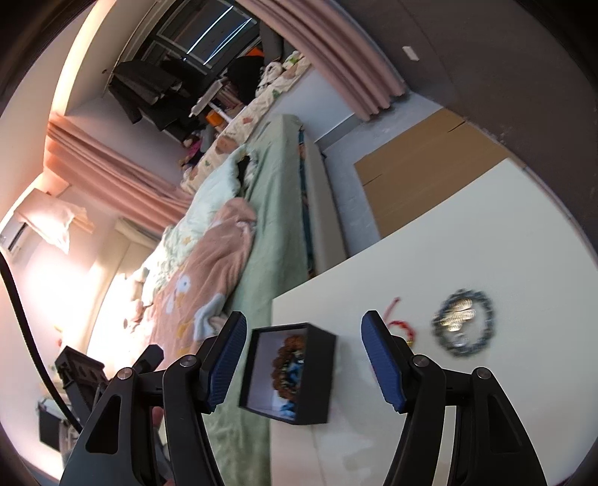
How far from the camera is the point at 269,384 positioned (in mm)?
293

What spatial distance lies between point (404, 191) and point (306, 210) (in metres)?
0.452

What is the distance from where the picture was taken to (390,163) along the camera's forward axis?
104.0 cm

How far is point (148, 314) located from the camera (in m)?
1.128

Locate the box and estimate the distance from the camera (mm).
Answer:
[317,377], 229 mm

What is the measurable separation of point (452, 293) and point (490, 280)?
4.4cm

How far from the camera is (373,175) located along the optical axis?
109.3 cm

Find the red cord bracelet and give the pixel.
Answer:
[401,323]

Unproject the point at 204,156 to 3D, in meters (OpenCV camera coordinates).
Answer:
(-0.817, -0.849, 1.673)

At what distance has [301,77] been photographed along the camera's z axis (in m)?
1.204

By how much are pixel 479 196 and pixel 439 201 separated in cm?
62.6

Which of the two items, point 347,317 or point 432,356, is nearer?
point 432,356

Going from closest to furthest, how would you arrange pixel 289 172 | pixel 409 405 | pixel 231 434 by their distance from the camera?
1. pixel 409 405
2. pixel 231 434
3. pixel 289 172

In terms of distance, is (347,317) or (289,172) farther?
(289,172)

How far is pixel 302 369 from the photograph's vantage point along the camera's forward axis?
0.217m

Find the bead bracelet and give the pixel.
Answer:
(463, 321)

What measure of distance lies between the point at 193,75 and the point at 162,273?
7.141 feet

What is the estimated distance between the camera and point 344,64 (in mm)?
1020

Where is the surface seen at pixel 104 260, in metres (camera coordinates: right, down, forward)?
(-1.990, 0.024, 1.690)

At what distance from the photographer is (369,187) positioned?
1.073m
